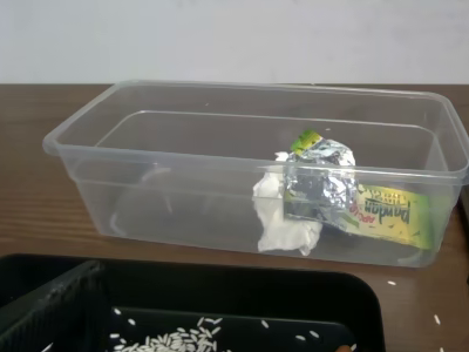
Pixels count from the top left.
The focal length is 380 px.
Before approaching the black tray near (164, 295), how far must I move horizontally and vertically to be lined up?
9 cm to the left; 14 cm down

